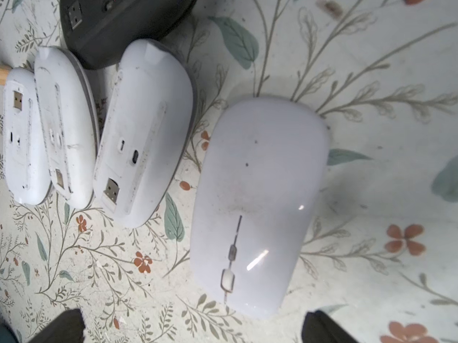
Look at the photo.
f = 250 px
Q: Are my fingertips within 0.25m of the black mouse at (120, 11)? (yes/no)
A: Yes.
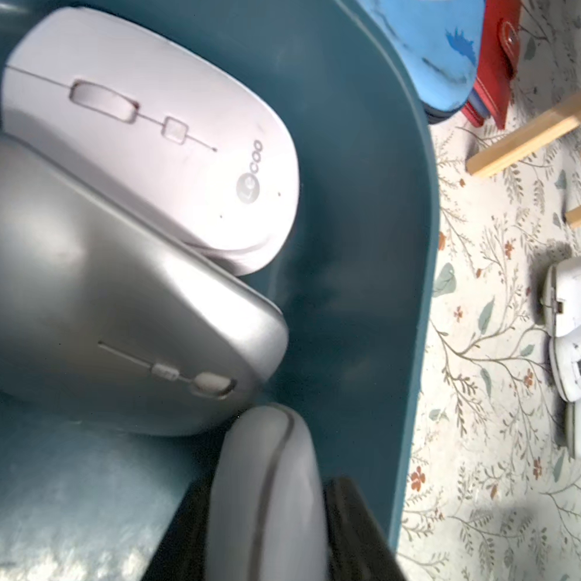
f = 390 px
Q: Are my fingertips within 0.2m of the storage box at (420, 228)? (yes/no)
A: Yes.
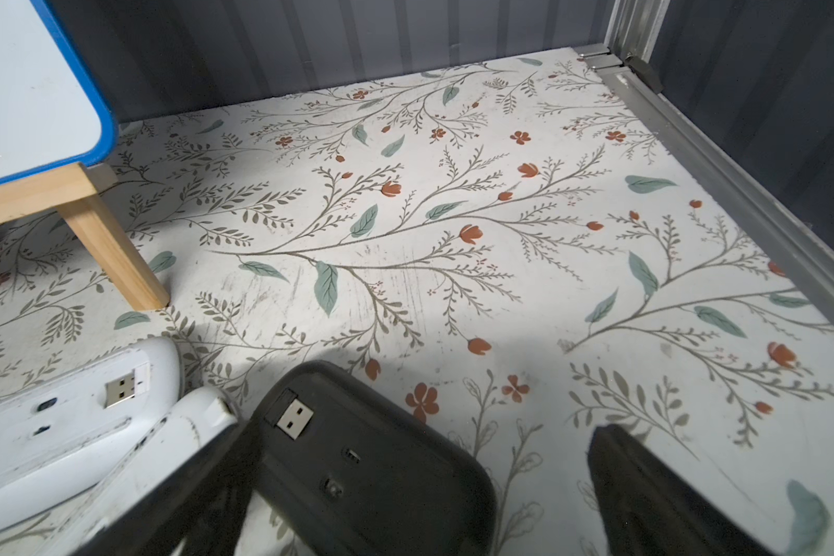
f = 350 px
Q: Are my fingertips within 0.1m of the black mouse at (375, 477)? (yes/no)
A: Yes.
